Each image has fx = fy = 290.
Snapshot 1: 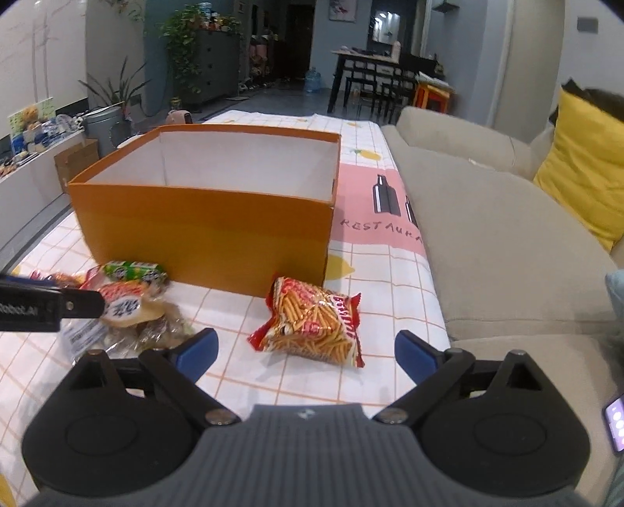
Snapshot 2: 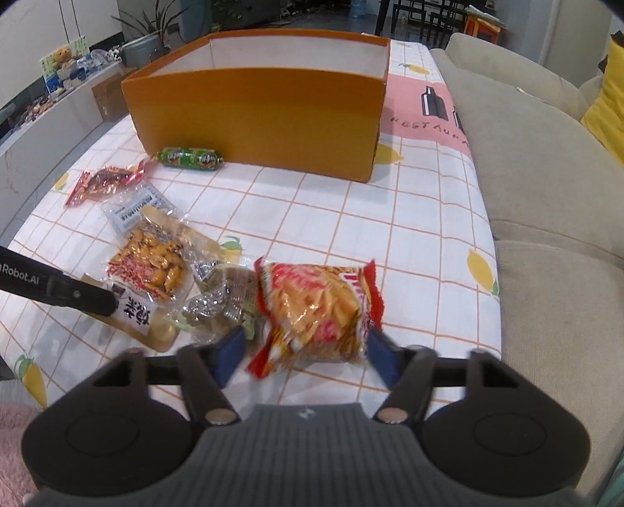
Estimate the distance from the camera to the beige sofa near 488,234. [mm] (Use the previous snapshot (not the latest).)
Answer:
About 439 millimetres.
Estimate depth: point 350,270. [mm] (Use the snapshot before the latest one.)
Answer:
I'd say 334 millimetres.
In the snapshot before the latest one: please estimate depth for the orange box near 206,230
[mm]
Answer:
Approximately 245 millimetres.
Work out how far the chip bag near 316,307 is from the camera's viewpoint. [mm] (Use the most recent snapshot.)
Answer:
Close to 139 millimetres.
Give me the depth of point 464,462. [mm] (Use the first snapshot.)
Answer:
Around 39 millimetres.
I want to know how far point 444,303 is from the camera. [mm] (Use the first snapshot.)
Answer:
Looks like 322 millimetres.
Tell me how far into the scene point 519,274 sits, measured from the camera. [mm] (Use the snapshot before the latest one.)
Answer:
Point 519,274 sits about 364 millimetres away.
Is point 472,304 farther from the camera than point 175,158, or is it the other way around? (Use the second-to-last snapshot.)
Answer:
Point 175,158 sits farther back.
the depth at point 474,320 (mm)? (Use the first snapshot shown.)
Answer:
Maybe 305 millimetres.
